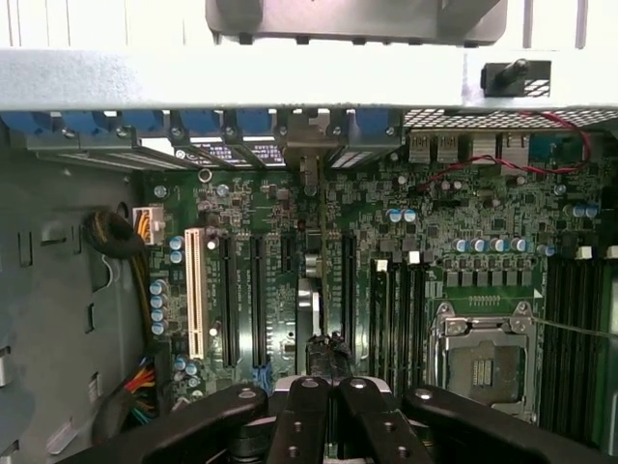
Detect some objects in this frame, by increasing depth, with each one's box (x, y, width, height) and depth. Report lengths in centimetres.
- blue plastic latch: [0, 112, 53, 23]; 13.1 cm
- blue plastic latch: [61, 111, 48, 24]; 13.1 cm
- blue plastic latch: [122, 110, 42, 21]; 13.3 cm
- blue plastic latch: [179, 110, 41, 24]; 13.3 cm
- blue plastic latch: [237, 109, 35, 26]; 13.4 cm
- blue plastic latch: [355, 108, 35, 27]; 13.5 cm
- red wire: [418, 112, 174, 78]; 14.4 cm
- gray plastic part: [0, 134, 143, 330]; 17.5 cm
- white PCI slot: [184, 228, 24, 131]; 24.4 cm
- blue silver capacitor: [169, 236, 15, 14]; 24.9 cm
- blue silver capacitor: [170, 250, 13, 14]; 24.9 cm
- blue silver capacitor: [387, 209, 16, 14]; 25.1 cm
- blue silver capacitor: [151, 308, 13, 14]; 25.1 cm
- blue silver capacitor: [452, 239, 15, 13]; 25.4 cm
- gray plastic part: [206, 0, 302, 45]; 25.5 cm
- black PCIe slot: [249, 236, 18, 131]; 25.5 cm
- black PCIe slot: [341, 234, 15, 126]; 25.6 cm
- blue silver capacitor: [185, 362, 13, 14]; 25.8 cm
- black PCIe slot: [219, 237, 20, 129]; 25.8 cm
- black memory slot: [409, 265, 19, 121]; 26.2 cm

